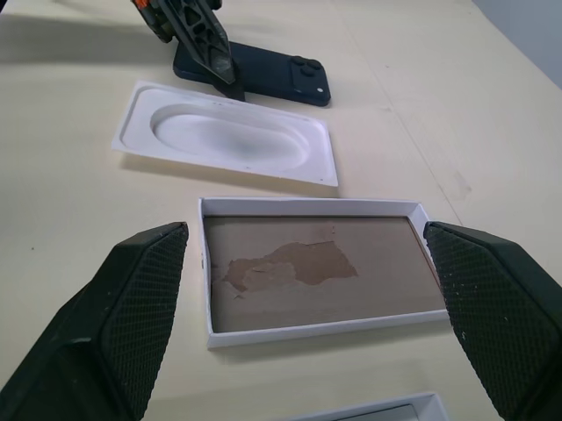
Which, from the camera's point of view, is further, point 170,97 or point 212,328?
point 170,97

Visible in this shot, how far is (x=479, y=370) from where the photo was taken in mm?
75

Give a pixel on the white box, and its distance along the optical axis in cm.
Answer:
(306, 267), 23.1 cm

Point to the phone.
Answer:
(263, 74)

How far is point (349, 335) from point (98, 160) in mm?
207

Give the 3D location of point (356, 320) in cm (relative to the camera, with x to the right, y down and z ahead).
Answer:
(4.8, 6.7, 20.8)

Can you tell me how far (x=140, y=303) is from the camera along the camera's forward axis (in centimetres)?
6.8

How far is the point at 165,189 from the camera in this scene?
0.243 m

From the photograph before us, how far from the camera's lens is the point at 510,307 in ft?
0.216

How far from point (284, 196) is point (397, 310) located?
113 millimetres

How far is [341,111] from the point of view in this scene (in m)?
0.360

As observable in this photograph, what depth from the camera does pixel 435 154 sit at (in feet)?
1.151

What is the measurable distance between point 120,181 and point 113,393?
20.1 cm

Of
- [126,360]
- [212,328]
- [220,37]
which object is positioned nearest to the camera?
[126,360]

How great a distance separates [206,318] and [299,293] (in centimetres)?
6.1

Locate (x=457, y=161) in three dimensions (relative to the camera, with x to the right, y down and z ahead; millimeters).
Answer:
(186, -50, 353)

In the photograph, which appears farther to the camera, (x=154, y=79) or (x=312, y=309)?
(x=154, y=79)

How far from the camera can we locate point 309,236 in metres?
0.248

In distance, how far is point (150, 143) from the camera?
0.258 metres
